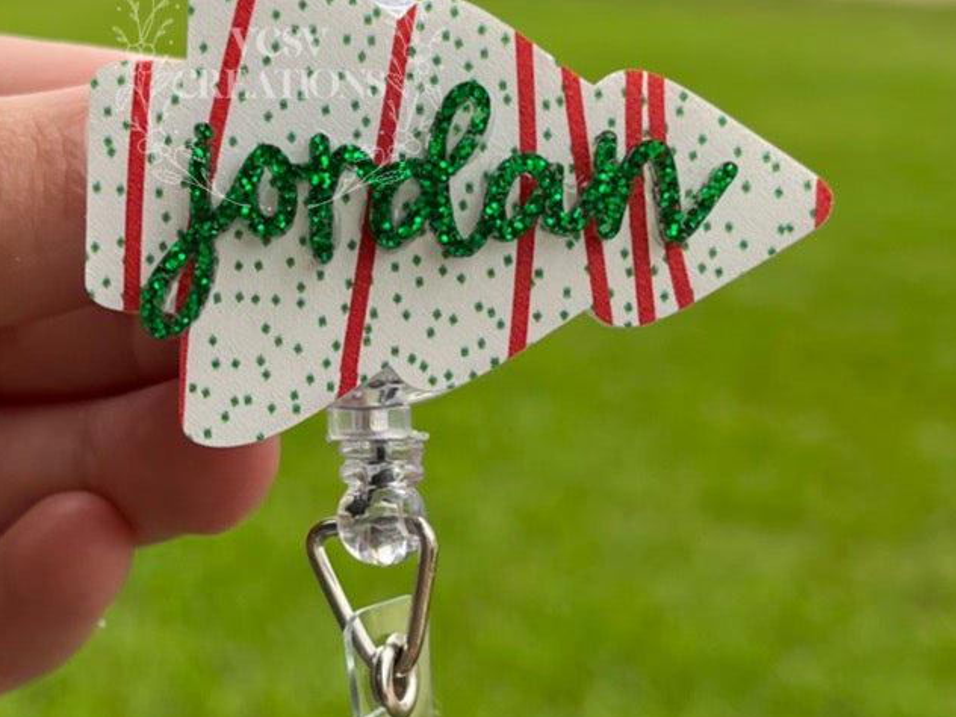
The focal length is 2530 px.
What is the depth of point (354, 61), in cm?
23.1
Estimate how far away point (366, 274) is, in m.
0.237
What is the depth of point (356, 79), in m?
0.231
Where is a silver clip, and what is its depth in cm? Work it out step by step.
Location: (397, 646)
Edges: (333, 516), (407, 716)
Size in pixels = sqrt((407 - 333)^2 + (716 - 516)^2) = 213 px
Actual size: about 2.1 cm
Depth = focal length * actual size / size in pixels = 2530 * 2.1 / 213 = 24.9 cm
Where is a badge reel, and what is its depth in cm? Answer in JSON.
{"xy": [365, 291], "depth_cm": 23.7}
